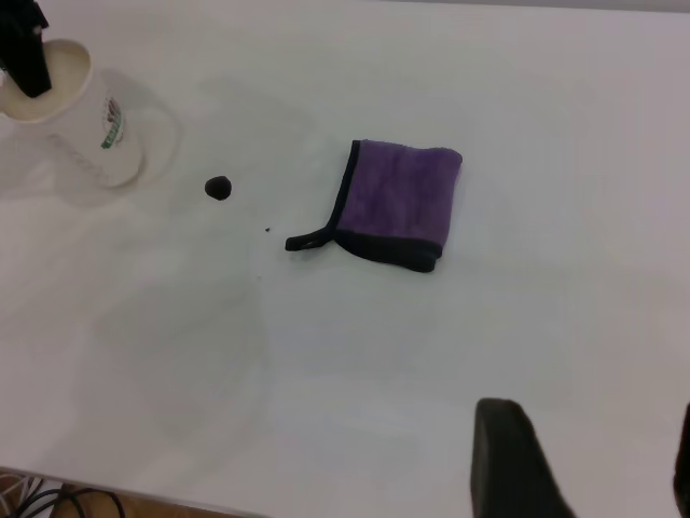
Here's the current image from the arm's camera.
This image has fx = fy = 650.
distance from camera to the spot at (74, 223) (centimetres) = 63.0
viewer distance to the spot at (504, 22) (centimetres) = 72.7
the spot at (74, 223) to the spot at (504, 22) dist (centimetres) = 49.9
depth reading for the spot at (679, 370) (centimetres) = 49.4
